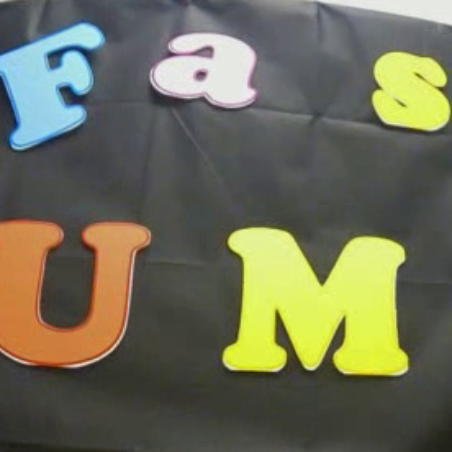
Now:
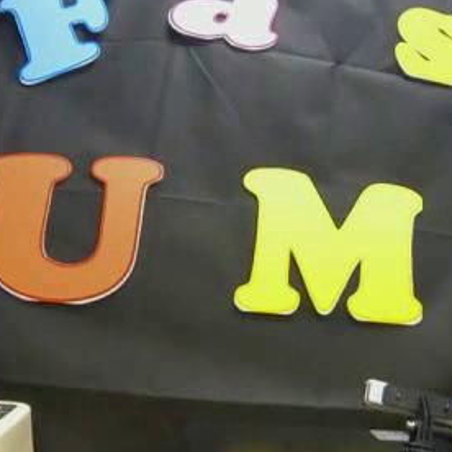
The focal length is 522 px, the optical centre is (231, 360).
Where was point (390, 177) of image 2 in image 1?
[372, 230]
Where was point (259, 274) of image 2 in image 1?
[246, 333]
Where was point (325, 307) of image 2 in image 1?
[311, 362]
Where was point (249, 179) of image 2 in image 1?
[234, 240]
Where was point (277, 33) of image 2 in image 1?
[256, 89]
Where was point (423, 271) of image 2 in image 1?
[407, 321]
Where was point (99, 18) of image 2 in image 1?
[83, 80]
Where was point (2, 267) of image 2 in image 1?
[1, 333]
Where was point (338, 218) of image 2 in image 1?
[321, 274]
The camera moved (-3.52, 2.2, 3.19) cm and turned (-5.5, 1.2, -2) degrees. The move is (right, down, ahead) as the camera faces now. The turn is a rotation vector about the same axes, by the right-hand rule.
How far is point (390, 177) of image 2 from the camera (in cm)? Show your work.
Match in image 1: (372, 230)
Lens distortion: too large to triangulate
Depth ≈ 84.5 cm
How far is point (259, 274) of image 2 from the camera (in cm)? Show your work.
Match in image 1: (246, 333)
Lens distortion: too large to triangulate
Depth ≈ 84.4 cm
